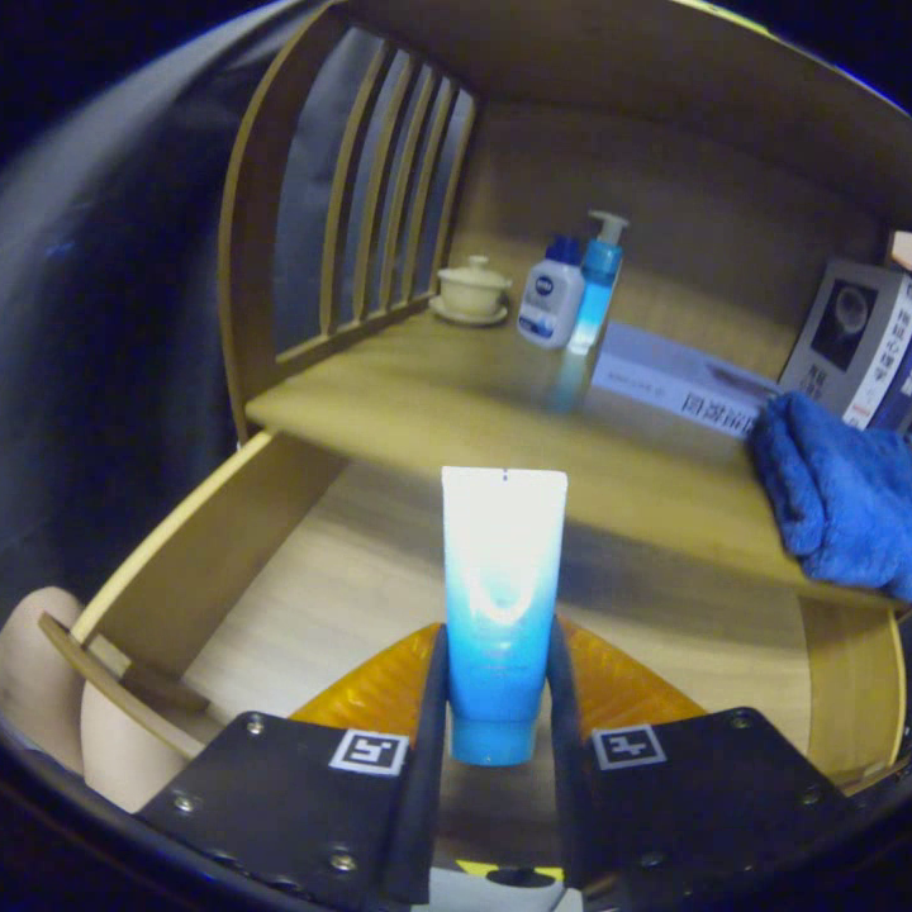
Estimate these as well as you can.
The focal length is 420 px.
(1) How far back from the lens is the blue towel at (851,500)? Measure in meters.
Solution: 0.183
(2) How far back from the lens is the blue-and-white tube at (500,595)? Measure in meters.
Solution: 0.118
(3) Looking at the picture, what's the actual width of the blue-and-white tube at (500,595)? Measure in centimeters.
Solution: 3.3
